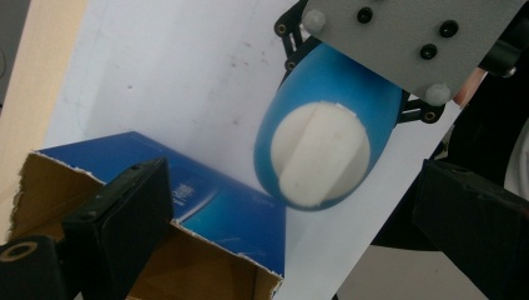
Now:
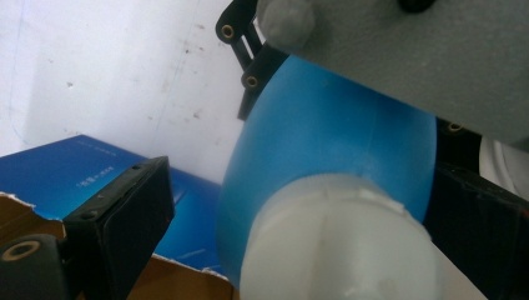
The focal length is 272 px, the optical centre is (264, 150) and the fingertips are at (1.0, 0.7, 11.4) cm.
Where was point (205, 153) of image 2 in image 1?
[240, 156]
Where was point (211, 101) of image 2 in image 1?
[249, 111]
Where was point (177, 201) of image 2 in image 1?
[214, 196]
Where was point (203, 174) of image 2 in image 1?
[235, 175]
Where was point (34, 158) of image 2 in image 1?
[91, 148]
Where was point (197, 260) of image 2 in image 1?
[234, 246]
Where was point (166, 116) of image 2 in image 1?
[208, 121]
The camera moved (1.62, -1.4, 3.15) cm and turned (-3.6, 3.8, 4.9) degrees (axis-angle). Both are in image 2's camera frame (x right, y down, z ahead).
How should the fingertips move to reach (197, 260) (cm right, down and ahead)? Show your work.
In image 1: (234, 246)
Lens distortion: small
With the camera's turn undone = (234, 246) rotated by (3.6, -3.8, -4.9) degrees = (224, 231)
Parallax in y = 231 - 260 = -29 px
Pixels from centre = 231 - 150 = 81 px
Depth = (focal length * move down - pixels from centre * move ahead) / parallax = (272 * (-1.4) - 81 * 3.15) / (-29) = (-380.8 - 255.15) / (-29) = -635.95 / (-29) = 21.9 cm
Right of the camera = (x - centre x) * depth / focal length = (197 - 264) * 21.9 / 272 = -5.4 cm
Down from the camera = (y - centre y) * depth / focal length = (260 - 150) * 21.9 / 272 = 8.9 cm
From the fingertips = (right, down, depth) - fingertips = (-5.4, 8.9, 21.9) - (1.0, 0.7, 11.4) = (-6.4, 8.2, 10.5) cm
Is that point where the fingertips would close? no
